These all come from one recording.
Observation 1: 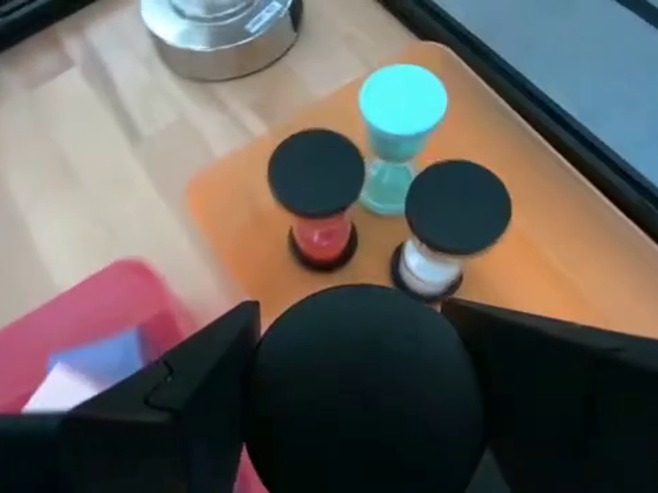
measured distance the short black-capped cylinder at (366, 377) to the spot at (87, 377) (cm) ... 23.3
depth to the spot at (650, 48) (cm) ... 136.3
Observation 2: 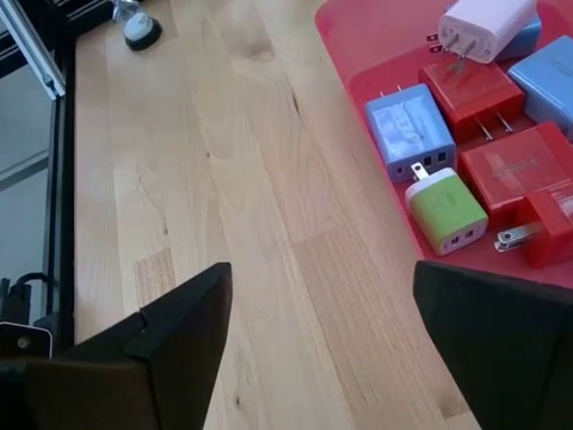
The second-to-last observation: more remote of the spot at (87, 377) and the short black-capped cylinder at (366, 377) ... spot at (87, 377)
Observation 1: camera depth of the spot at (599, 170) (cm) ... 29.6
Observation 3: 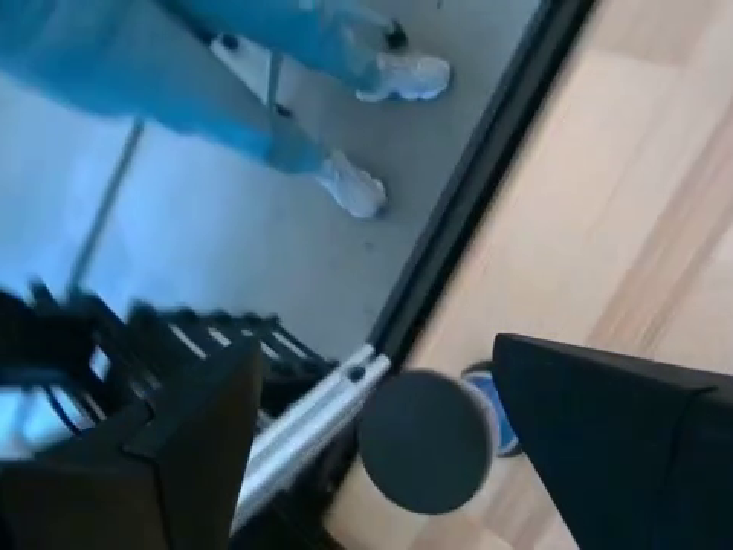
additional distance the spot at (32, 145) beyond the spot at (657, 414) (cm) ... 206.0
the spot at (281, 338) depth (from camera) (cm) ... 48.5
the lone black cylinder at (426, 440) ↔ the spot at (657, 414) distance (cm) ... 10.2
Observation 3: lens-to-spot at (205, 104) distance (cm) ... 98.2
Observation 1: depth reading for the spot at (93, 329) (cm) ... 27.1
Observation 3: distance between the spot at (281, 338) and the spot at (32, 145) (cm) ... 226.0
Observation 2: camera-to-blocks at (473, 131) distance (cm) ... 25.3
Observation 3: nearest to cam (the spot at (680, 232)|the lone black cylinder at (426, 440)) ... lone black cylinder at (426, 440)
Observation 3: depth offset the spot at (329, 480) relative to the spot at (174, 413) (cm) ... 22.5
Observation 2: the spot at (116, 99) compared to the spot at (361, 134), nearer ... spot at (361, 134)
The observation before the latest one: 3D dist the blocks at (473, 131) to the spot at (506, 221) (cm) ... 6.7
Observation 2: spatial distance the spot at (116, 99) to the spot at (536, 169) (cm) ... 40.3
